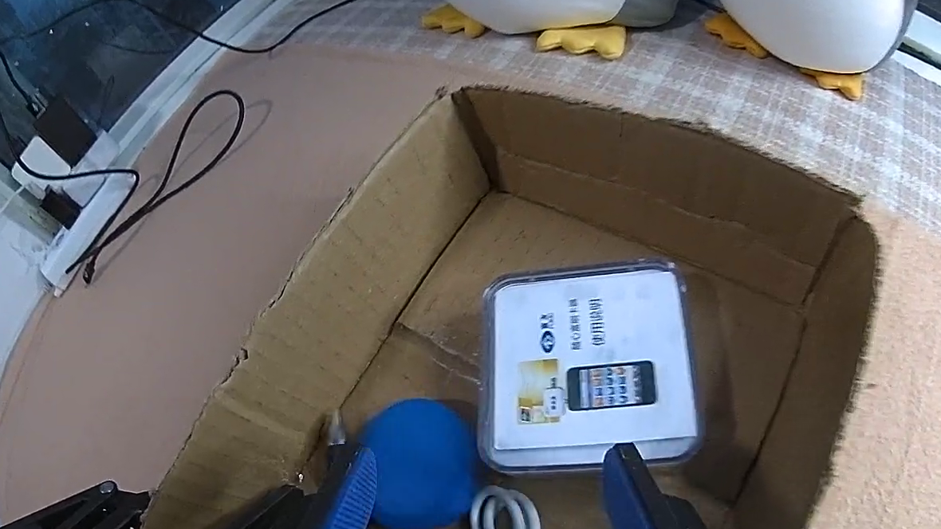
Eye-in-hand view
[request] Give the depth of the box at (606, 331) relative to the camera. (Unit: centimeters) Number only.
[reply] 15.5
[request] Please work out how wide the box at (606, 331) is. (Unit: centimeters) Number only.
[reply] 6.8
